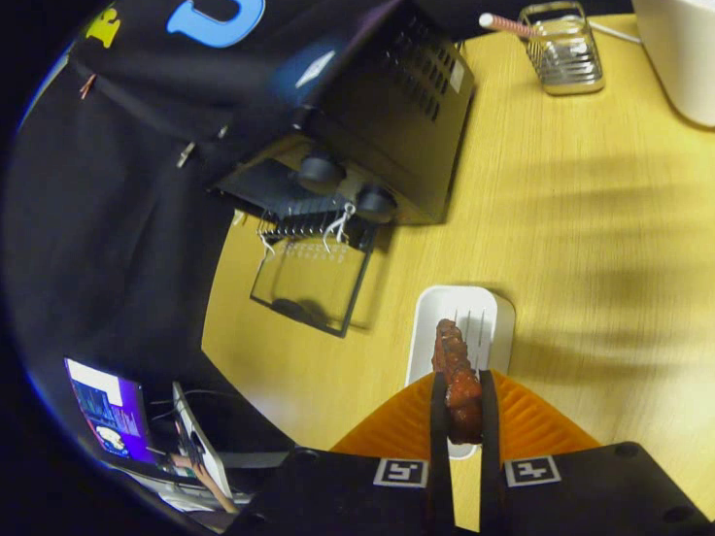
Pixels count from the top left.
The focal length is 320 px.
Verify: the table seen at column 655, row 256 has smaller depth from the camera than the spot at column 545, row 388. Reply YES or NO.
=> YES.
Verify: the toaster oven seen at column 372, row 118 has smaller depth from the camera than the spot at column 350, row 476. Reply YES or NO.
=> NO.
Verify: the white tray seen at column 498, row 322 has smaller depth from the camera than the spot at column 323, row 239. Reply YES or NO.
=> YES.
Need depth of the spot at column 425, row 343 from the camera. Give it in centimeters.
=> Maybe 25.6cm.
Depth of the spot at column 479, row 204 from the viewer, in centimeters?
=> The spot at column 479, row 204 sits about 29.2cm away.
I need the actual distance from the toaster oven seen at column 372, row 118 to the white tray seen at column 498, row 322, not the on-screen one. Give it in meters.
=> About 0.210m, straight-line.
